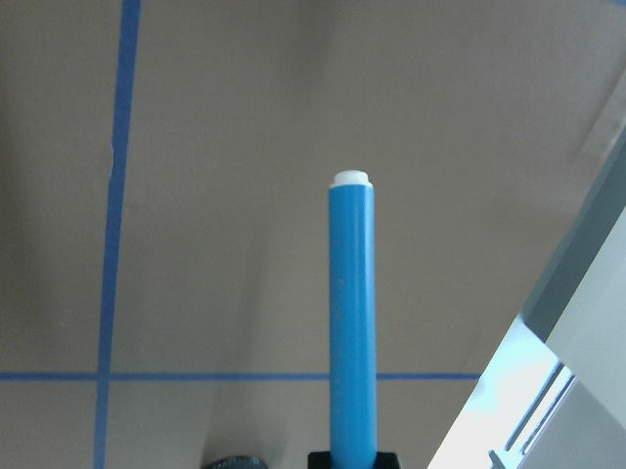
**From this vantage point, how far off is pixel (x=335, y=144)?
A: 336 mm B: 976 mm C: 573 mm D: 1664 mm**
A

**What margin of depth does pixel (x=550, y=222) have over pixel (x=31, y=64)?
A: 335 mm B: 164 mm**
B

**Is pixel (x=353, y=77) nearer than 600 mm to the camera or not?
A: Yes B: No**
A

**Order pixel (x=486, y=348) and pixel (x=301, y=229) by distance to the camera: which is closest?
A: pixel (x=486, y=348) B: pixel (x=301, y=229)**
B

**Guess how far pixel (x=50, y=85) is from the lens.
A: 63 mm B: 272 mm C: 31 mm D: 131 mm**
B

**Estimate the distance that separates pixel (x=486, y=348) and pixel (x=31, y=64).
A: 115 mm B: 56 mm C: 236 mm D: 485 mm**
D

